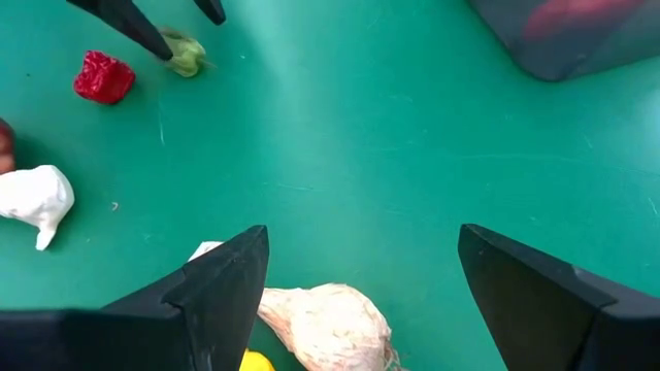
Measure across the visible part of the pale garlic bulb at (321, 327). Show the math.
Physical size ≈ 5.4 cm
Edge pixels: (270, 327), (389, 327)
Size in pixels = 389 − 270 = 119 px
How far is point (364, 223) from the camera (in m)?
0.19
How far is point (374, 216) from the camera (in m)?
0.20
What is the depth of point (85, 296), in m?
0.17
